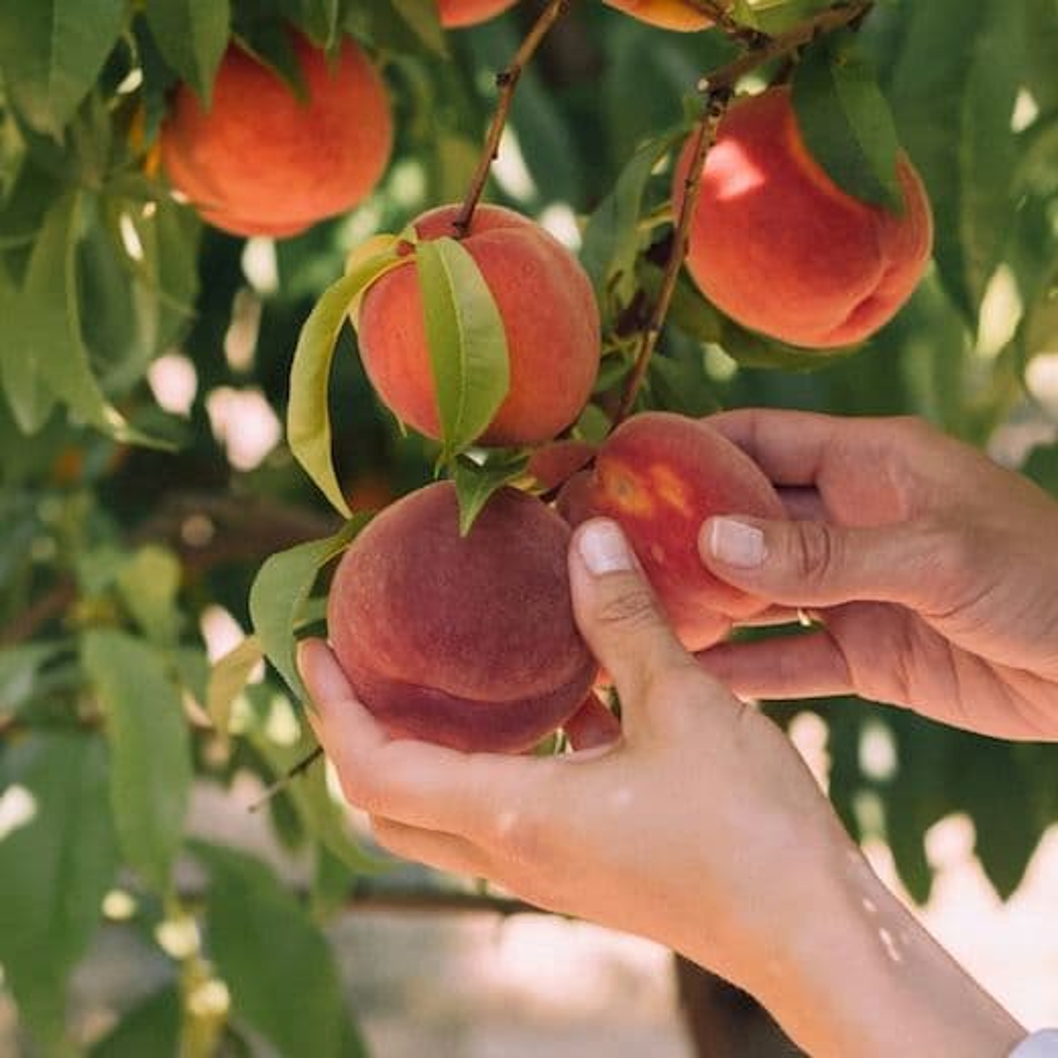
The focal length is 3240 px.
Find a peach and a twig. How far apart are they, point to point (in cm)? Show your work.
Peach: pixel (462, 621), depth ≈ 84.0 cm
Twig: pixel (678, 247), depth ≈ 89.8 cm
Gap in the image plane ≈ 11.8 cm
Depth gap = 89.8 - 84.0 = 5.8 cm
Total distance = sqrt(gap in the image plane^2 + depth gap^2) = sqrt(11.8^2 + 5.8^2) = 13.1 cm
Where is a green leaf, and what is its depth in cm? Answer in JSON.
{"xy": [318, 373], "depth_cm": 84.6}
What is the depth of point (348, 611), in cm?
85.4
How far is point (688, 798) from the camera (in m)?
0.854
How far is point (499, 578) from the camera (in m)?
0.841
